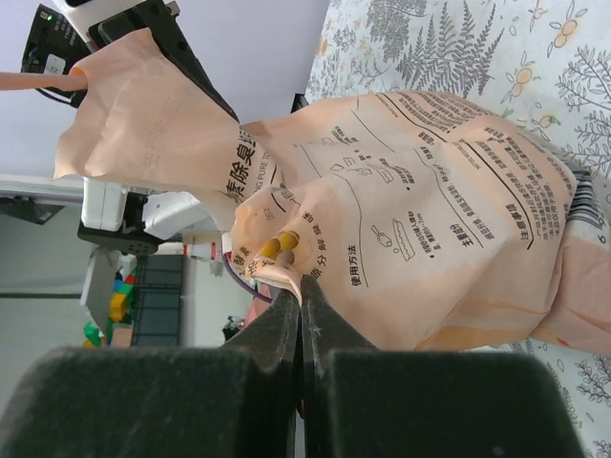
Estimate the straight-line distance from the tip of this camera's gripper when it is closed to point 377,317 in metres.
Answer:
0.04

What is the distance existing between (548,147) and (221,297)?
2847mm

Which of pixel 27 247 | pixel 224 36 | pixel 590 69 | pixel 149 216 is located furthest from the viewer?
pixel 27 247

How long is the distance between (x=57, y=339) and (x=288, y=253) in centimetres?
320.5

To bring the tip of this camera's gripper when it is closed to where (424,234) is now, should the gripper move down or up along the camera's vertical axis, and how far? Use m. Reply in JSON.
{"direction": "up", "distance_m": 0.019}

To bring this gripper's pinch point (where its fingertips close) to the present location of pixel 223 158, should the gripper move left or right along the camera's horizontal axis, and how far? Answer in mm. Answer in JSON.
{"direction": "left", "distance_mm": 42}

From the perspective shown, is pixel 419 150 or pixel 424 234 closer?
pixel 424 234

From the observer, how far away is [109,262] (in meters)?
0.95

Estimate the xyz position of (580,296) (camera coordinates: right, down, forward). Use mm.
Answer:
(141, 32, 190)

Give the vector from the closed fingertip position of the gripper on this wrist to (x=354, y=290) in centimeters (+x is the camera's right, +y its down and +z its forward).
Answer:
(2.1, 0.4, 0.5)

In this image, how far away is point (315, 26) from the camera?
28.54 inches

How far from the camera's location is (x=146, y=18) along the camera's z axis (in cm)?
27.4

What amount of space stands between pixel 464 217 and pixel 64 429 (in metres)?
0.18

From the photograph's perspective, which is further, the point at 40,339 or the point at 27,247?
the point at 27,247

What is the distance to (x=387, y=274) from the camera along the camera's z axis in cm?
16.1

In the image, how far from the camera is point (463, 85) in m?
0.33

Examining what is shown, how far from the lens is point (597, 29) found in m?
0.22

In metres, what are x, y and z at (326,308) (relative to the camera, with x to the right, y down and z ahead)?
(0.006, 0.021, 0.104)

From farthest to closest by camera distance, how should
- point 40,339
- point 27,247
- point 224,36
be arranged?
point 27,247
point 40,339
point 224,36

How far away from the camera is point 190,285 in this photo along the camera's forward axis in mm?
2900

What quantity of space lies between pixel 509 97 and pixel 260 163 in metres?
0.20

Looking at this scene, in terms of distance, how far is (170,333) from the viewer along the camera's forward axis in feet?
8.58

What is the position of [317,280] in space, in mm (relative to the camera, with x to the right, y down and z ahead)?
(5, 18, 147)

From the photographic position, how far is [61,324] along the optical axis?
9.056ft

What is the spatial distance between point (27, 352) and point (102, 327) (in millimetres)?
2305

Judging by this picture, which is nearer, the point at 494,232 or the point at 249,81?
the point at 494,232
